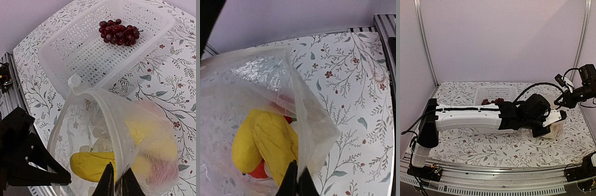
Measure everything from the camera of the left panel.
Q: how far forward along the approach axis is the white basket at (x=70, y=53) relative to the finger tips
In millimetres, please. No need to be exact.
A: 406 mm
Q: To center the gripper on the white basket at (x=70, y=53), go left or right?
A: left
